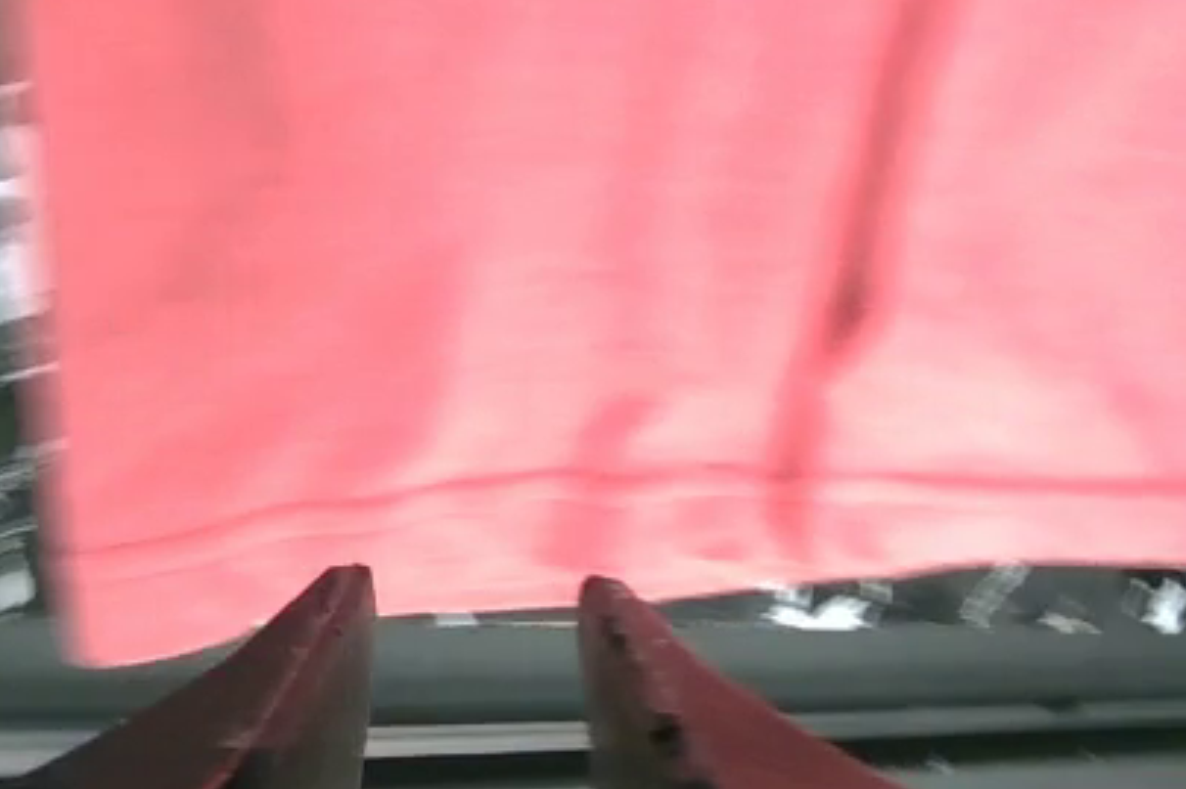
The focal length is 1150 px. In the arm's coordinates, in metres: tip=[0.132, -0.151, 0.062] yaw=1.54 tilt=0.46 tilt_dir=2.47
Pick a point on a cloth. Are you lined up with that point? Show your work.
Cloth: at (676, 168)
Spot straight below the gripper: (387, 423)
Offset right in the image ≈ 0.049 m
Offset up in the image ≈ 0.042 m
Image right, in the arm's axes = (cos(yaw), sin(yaw)) = (cos(1.54), sin(1.54)) = (0.031, 1.000)
Image up, in the arm's axes = (-sin(yaw), cos(yaw)) = (-1.000, 0.031)
Move = offset right × image right + offset up × image up = 0.049 × (0.031, 1.000) + 0.042 × (-1.000, 0.031) = (-0.040, 0.050) m
Goal = tip + move = (0.132, -0.151) + (-0.040, 0.050) = (0.092, -0.101) m
Distance to move = √((-0.040)² + 0.050²) = 0.064 m
Lined up (within 0.02 m)? 0.064 ≥ 0.02, so no
